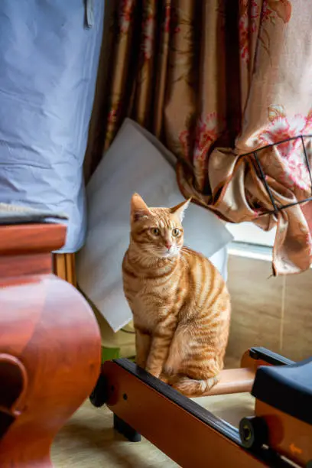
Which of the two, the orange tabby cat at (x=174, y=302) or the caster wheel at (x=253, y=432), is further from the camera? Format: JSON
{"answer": "orange tabby cat"}
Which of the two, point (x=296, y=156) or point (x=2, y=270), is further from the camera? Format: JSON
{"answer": "point (x=296, y=156)"}
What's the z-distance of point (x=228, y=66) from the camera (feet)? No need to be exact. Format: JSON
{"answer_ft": 6}
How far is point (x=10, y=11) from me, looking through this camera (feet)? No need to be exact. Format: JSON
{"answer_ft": 5}
